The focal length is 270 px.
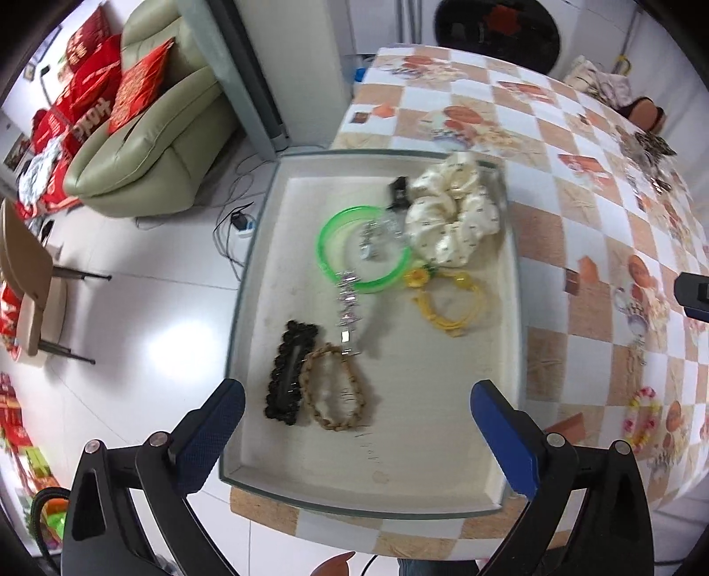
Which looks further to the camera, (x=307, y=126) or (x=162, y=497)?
(x=307, y=126)

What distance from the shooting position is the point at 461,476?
0.169 meters

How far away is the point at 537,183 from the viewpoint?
0.236 m

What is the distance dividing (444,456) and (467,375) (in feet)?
0.212

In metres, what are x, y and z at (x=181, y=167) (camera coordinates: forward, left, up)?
(0.652, 0.553, 0.426)

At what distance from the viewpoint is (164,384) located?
80.0 cm

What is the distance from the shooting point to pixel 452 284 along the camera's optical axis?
0.211 m

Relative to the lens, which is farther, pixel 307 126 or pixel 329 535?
pixel 307 126

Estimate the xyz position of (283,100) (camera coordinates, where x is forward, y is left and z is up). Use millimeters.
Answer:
(786, 274, 751)

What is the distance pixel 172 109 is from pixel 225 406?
0.848 m

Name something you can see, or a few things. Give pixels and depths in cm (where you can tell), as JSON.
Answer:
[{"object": "pale green leather sofa", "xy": [150, 146], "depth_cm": 49.0}, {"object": "tan chair", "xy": [26, 283]}, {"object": "glossy white tiled floor", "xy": [146, 319], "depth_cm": 87.8}]

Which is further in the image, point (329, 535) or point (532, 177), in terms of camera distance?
point (532, 177)

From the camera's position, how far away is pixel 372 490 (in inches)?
6.78

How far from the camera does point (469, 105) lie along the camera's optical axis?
0.912ft

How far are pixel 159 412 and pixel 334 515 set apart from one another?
38.75 inches

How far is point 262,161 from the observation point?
101.2 centimetres

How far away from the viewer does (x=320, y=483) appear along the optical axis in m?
0.176

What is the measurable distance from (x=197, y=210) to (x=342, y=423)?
1.153 metres
